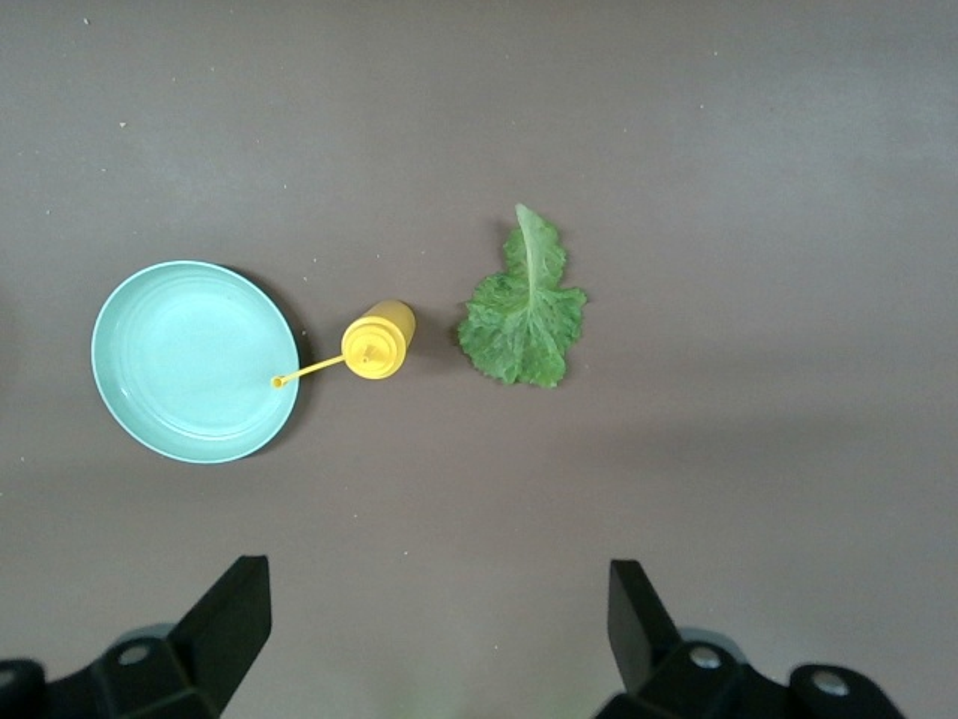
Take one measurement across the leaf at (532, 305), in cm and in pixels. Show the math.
Physical size: about 14.0 cm
Opposite edges: (494, 378), (562, 248)
Size in pixels = sqrt((562 - 494)^2 + (378 - 248)^2) = 147 px
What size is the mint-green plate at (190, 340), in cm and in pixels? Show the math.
Physical size: about 19.6 cm
Opposite edges: (92, 361), (297, 361)
Size in pixels = 297 - 92 = 205 px
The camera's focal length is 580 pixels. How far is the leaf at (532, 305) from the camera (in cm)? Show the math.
Depth = focal length * physical size / size in pixels = 580 * 14.0 / 147 = 55.2 cm
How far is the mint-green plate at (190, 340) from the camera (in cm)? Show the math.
Depth = focal length * physical size / size in pixels = 580 * 19.6 / 205 = 55.5 cm
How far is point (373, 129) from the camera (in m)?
0.53
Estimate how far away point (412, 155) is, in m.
0.54
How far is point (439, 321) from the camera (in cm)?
56.8
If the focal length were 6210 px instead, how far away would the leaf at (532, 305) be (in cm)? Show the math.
Depth = focal length * physical size / size in pixels = 6210 * 14.0 / 147 = 591.4 cm
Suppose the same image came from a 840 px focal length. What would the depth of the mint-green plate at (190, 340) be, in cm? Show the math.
Depth = focal length * physical size / size in pixels = 840 * 19.6 / 205 = 80.3 cm
